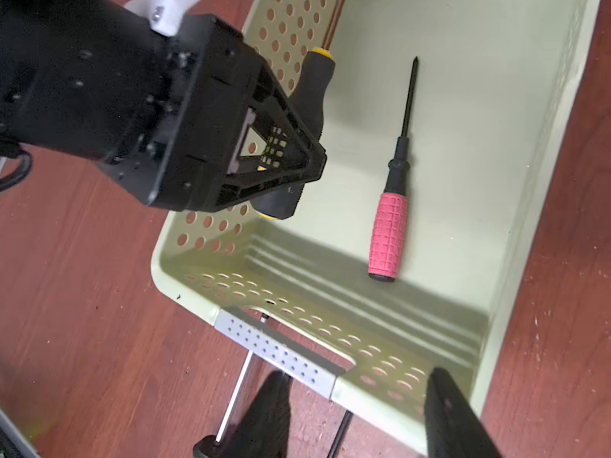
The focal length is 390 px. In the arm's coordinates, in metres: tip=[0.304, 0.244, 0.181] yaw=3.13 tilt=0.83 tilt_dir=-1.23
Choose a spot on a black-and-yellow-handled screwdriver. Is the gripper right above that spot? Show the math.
Black-and-yellow-handled screwdriver: at (311, 89)
Spot straight below the gripper: (459, 340)
Gap right in the picture ≈ -0.056 m
Gap up in the picture ≈ 0.124 m
Picture right, in the arm's axes = (cos(yaw), sin(yaw)) = (cos(3.13), sin(3.13)) = (-1.000, 0.012)
Picture up, in the arm's axes = (-sin(yaw), cos(yaw)) = (-0.012, -1.000)
Move = gap right · picture right + gap up · picture up = -0.056 · (-1.000, 0.012) + 0.124 · (-0.012, -1.000) = (0.055, -0.125) m
Goal = tip + move = (0.304, 0.244) + (0.055, -0.125) = (0.359, 0.119) m
Length of the move = √(0.055² + (-0.125)²) = 0.137 m
Lined up (within 0.02 m)? 0.137 ≥ 0.02, so no
